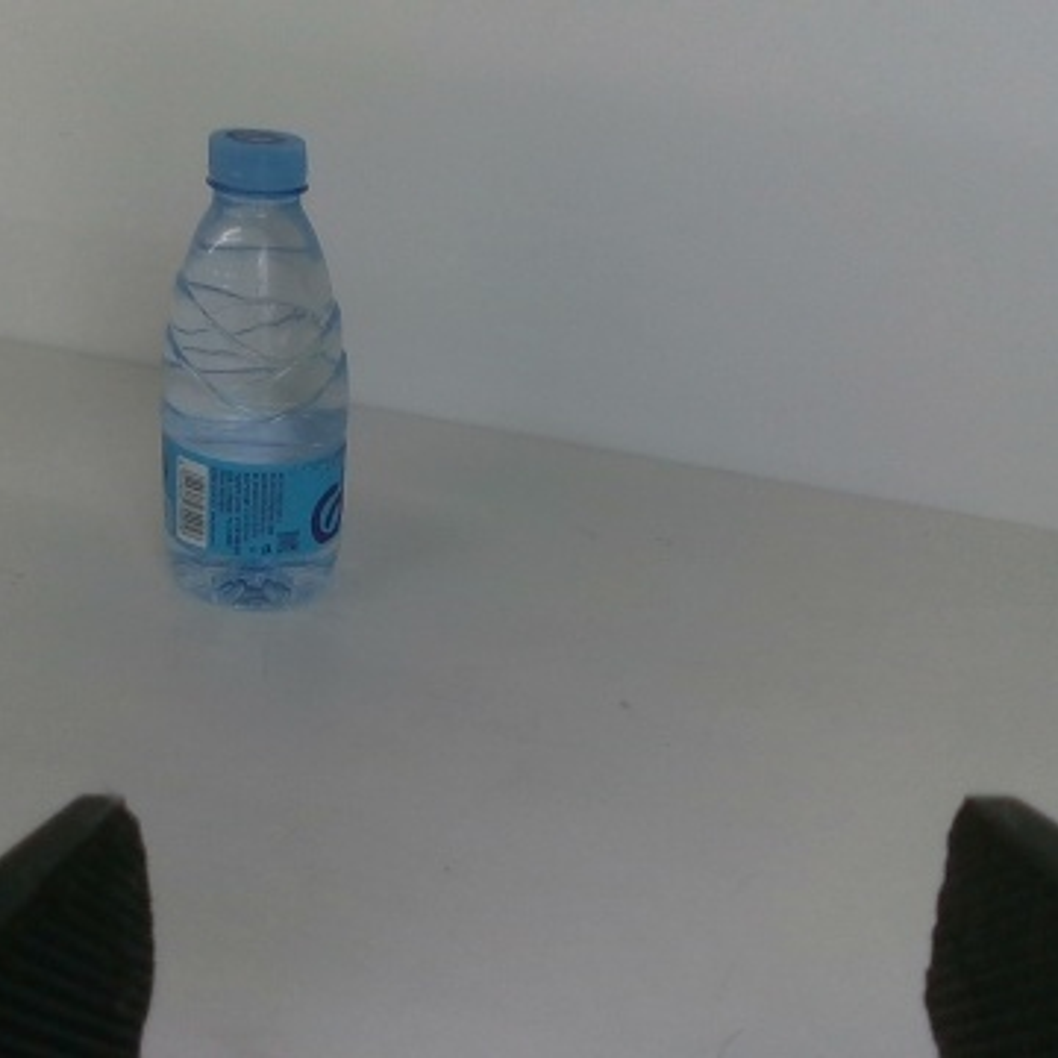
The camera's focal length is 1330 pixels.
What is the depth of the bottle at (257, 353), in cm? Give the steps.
Actual size ≈ 16.4 cm
Endpoints: (245, 607), (268, 134)
Size in the image = √((268 − 245)² + (607 − 134)²) = 474 px
Distance = focal length × actual size / size in the image = 1330 × 16.4 / 474 = 46.0 cm
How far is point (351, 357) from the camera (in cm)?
66.7
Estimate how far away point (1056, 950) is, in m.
0.096
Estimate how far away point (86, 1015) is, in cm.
10.1
